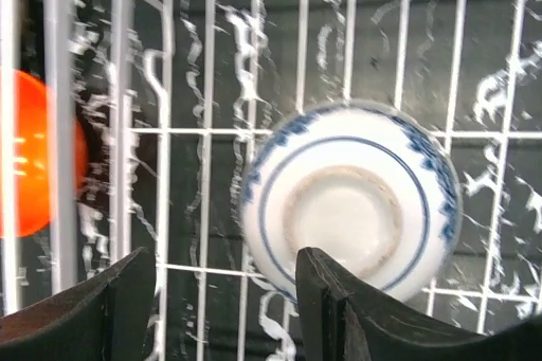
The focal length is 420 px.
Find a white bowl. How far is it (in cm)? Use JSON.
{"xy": [349, 180], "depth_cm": 17.4}
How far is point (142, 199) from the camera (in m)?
0.311
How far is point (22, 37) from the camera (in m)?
0.318
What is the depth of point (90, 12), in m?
0.303
